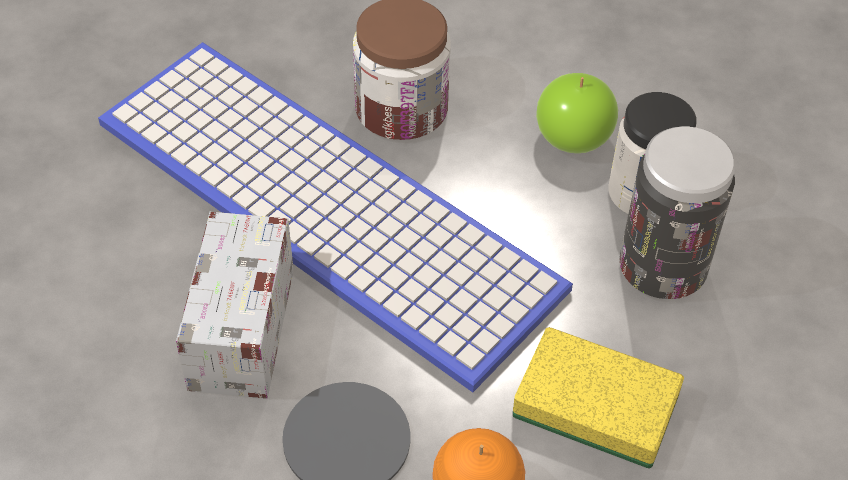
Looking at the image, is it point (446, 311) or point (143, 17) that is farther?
point (143, 17)

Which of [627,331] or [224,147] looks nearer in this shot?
[627,331]

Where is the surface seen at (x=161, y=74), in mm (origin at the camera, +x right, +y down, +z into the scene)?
(-242, -153, 1247)

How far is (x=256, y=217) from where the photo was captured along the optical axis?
107.1cm

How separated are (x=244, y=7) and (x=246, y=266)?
0.380 meters

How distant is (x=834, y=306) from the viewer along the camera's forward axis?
1112mm

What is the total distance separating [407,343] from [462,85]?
298mm

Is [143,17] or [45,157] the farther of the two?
[143,17]

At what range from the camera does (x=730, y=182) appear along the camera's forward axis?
1.022 m

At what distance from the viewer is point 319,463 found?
1010 millimetres

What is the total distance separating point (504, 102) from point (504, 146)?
0.180ft

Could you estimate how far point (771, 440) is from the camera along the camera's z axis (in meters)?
1.033

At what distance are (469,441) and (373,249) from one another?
0.734 ft

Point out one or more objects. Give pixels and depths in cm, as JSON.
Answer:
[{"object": "jar", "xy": [677, 212], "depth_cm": 102.1}, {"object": "sponge", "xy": [598, 397], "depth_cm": 102.1}]

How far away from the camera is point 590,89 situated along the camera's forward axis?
1.171m

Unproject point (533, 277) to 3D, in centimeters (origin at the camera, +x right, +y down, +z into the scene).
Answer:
(9.0, 3.1, 110.9)

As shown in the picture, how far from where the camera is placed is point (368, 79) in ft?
3.831

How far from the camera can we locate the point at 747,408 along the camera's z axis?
1.050 m
